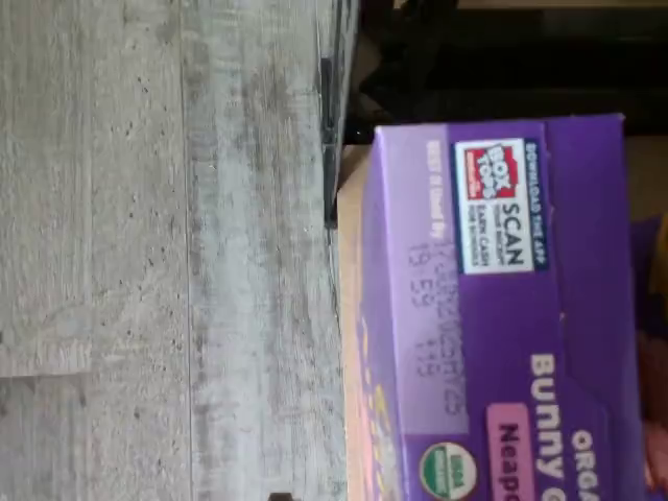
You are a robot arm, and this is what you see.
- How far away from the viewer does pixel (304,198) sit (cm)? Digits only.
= 39
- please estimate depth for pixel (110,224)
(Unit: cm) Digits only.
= 38
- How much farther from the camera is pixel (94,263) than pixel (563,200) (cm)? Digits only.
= 26
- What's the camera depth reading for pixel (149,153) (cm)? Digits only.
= 39
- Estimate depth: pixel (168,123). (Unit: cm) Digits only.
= 39
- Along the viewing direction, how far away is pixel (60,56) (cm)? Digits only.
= 39
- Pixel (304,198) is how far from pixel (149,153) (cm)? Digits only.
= 10
